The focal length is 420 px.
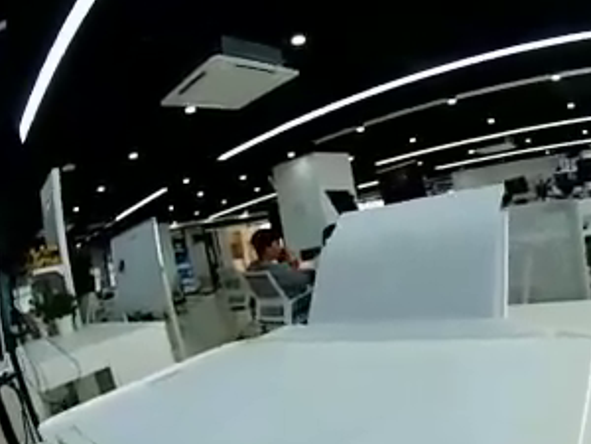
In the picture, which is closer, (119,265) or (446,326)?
(446,326)

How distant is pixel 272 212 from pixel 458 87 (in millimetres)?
2816

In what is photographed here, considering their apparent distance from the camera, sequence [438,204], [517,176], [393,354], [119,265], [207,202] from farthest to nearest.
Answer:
[207,202] > [517,176] > [119,265] > [438,204] > [393,354]

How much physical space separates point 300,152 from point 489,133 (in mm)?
2457

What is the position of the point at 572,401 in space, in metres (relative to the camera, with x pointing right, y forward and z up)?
(0.133, 0.156, -0.087)

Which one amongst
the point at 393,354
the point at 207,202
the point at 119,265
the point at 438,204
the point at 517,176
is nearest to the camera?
the point at 393,354

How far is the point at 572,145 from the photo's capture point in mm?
4456

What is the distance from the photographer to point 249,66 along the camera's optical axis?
3350 millimetres

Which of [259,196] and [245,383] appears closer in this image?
[245,383]

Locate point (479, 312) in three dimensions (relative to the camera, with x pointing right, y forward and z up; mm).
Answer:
(158, 327, -77)

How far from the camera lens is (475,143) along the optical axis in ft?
15.808

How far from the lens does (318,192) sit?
5042 mm

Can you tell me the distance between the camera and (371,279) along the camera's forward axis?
0.427 m

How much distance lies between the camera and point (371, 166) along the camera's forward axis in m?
5.480

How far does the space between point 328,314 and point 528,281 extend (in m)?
0.839

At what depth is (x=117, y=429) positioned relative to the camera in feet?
0.860

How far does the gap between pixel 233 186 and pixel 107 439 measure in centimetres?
515.6

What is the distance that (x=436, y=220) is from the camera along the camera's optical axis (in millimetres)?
412

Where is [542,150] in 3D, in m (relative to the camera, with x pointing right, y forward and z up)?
(3.006, 4.503, 1.001)

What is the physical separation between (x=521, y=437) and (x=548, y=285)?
1021 millimetres

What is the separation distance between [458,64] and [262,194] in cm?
276.9

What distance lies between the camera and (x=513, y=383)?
197mm

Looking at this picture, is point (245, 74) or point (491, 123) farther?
point (491, 123)
